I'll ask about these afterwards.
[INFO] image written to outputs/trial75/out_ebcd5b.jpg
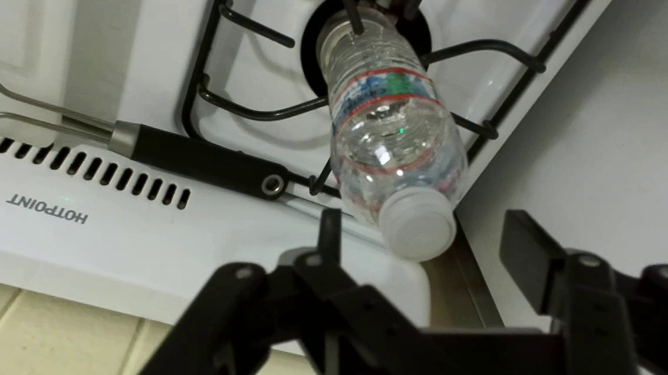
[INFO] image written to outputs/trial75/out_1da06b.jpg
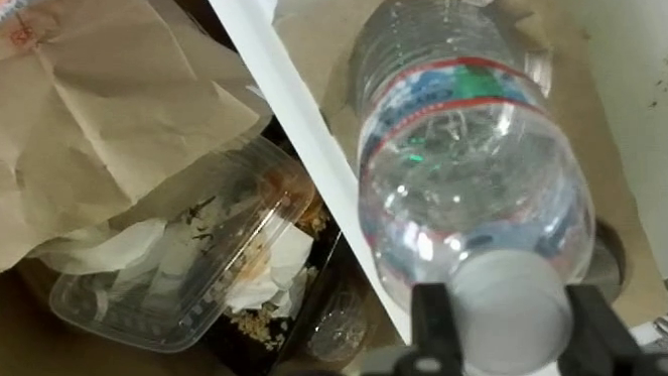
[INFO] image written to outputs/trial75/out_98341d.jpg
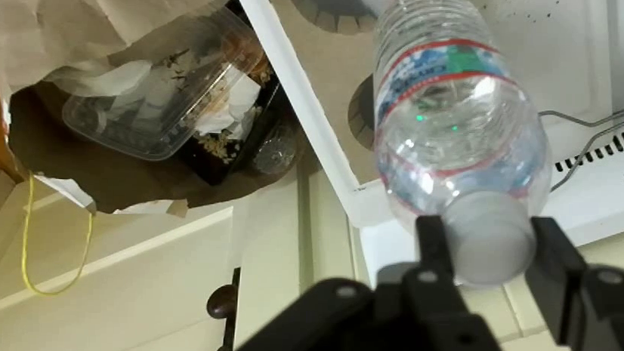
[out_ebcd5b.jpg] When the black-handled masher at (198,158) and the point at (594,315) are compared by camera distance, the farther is the black-handled masher at (198,158).
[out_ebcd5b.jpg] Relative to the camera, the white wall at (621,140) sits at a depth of three hundred twenty-one millimetres.
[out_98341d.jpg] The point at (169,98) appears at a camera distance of seven hundred forty-seven millimetres.
